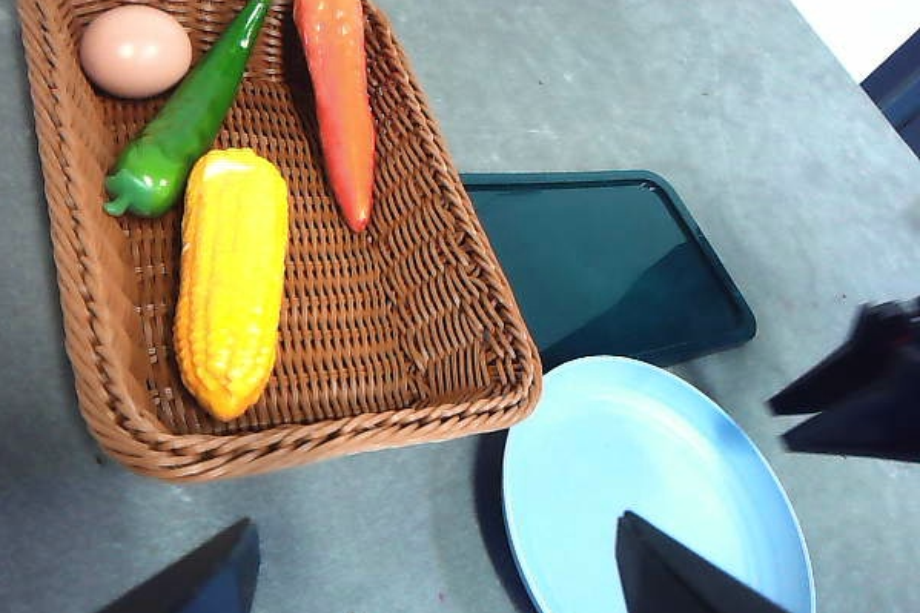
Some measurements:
**Question:** If the gripper's shell got scuffed by the yellow ridged corn, which side, left or right in the camera's view, would the scuff least likely be on?
**Answer:** Right

**Question:** Because of the green pepper at [146, 182], which side of the frame is the risky lane, left or right?
**Answer:** Left

